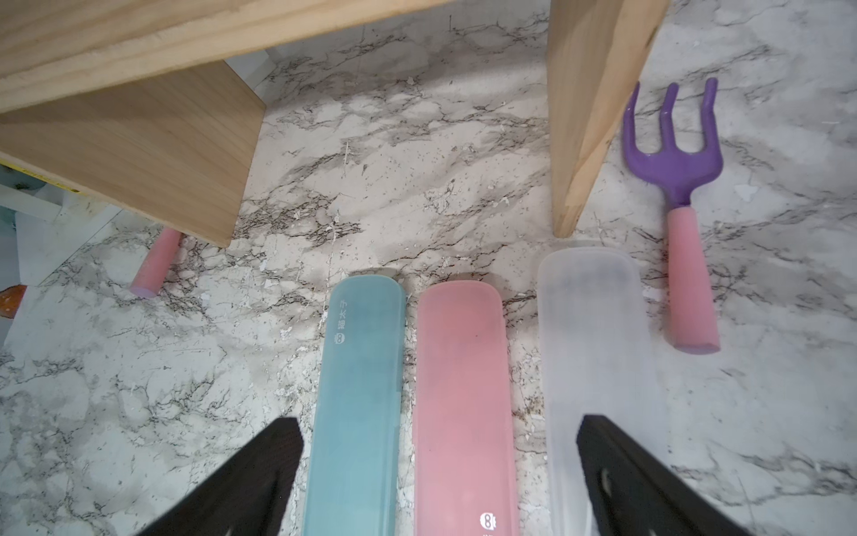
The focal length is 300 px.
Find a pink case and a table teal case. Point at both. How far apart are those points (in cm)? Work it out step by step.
Pink case: at (465, 496), depth ≈ 22.6 cm
Table teal case: at (355, 430), depth ≈ 25.4 cm
Offset across the image ≈ 9.5 cm
Depth offset = 25.4 - 22.6 = 2.8 cm
Total distance = √(offset across the image² + depth offset²) = √(9.5² + 2.8²) = 9.9 cm
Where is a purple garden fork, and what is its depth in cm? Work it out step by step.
Location: (676, 170)
Edge pixels: (668, 88), (688, 352)
Apparent size = √((688 - 668)² + (352 - 88)²) = 265 px
Real size ≈ 20.9 cm
Depth = focal length × real size / apparent size = 300 × 20.9 / 265 = 23.7 cm
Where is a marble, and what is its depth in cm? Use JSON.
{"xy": [397, 183], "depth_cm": 33.0}
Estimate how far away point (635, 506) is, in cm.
7.7
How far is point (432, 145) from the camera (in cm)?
33.2
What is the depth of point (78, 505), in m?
0.319
